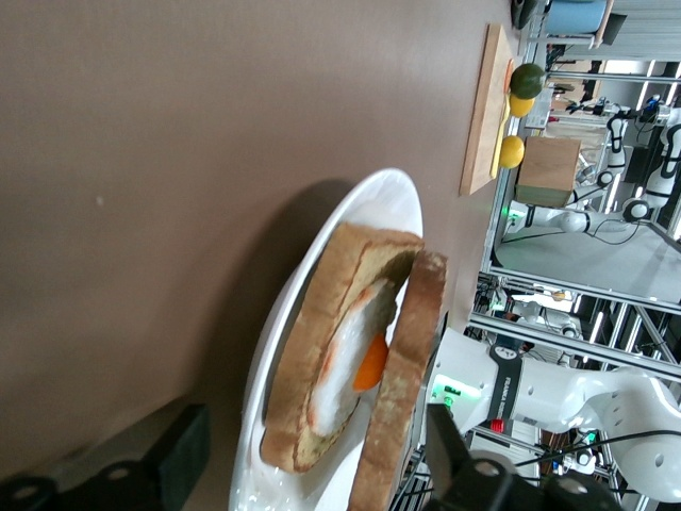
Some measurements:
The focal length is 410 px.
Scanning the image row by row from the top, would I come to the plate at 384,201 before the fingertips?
Yes.
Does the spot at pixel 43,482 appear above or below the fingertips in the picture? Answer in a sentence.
In the picture, the spot at pixel 43,482 is below the fingertips.
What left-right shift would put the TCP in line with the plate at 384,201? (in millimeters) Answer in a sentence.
Lining my fingers up with the plate at 384,201 takes a sideways move of 32 mm to the right.
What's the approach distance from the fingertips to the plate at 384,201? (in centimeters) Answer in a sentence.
In the pointing direction, the distance still to close between the jaws and the plate at 384,201 is 6.6 cm.
